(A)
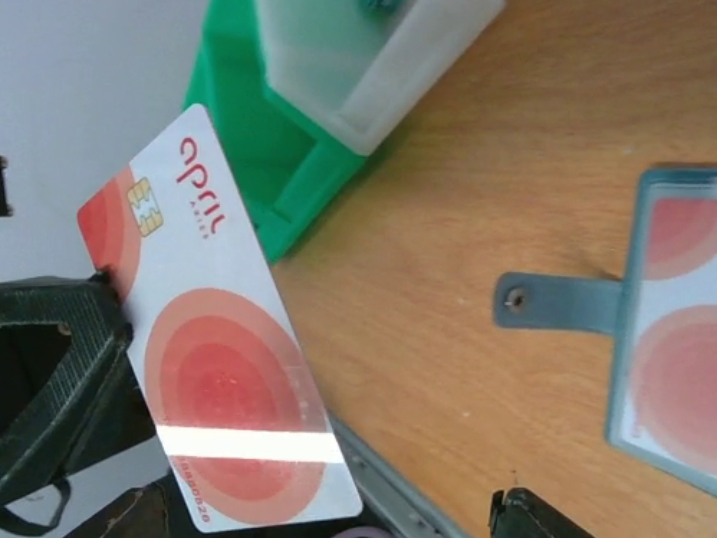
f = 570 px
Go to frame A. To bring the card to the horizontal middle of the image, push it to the right.
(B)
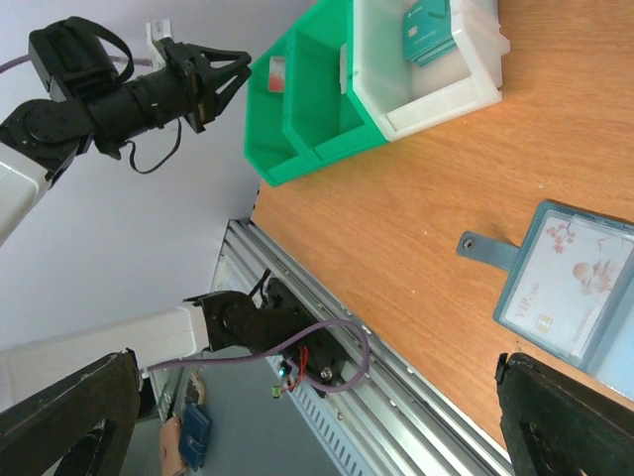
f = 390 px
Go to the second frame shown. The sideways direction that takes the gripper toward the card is right.
